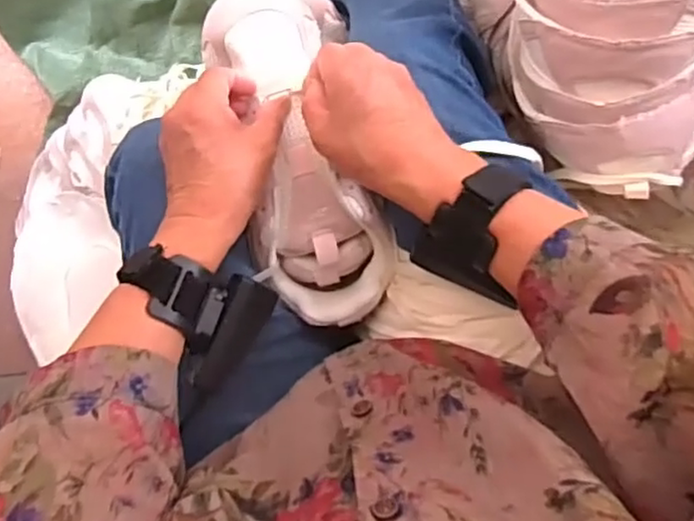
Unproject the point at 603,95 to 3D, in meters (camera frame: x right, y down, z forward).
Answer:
(0.180, -0.120, 0.469)

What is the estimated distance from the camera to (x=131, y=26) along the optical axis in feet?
2.601

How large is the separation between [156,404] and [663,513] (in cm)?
23.2

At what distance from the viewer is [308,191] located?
446 mm

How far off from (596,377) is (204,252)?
8.02 inches

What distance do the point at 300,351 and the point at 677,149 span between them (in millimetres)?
306

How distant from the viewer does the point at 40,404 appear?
1.047ft

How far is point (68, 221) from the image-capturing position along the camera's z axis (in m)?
0.687

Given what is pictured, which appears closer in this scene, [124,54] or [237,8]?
[237,8]

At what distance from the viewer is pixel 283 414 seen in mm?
422

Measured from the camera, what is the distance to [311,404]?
420mm

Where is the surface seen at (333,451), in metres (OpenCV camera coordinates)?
(-0.010, 0.104, 0.395)

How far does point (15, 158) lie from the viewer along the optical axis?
0.882 m

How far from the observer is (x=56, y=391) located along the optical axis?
32.1cm

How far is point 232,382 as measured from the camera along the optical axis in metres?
0.454

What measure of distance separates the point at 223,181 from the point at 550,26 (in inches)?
10.31

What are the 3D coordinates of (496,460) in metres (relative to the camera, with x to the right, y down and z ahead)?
(0.064, 0.085, 0.320)

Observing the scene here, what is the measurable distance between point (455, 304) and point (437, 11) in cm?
23.1

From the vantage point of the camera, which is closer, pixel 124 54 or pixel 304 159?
pixel 304 159

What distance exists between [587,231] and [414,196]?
85 mm
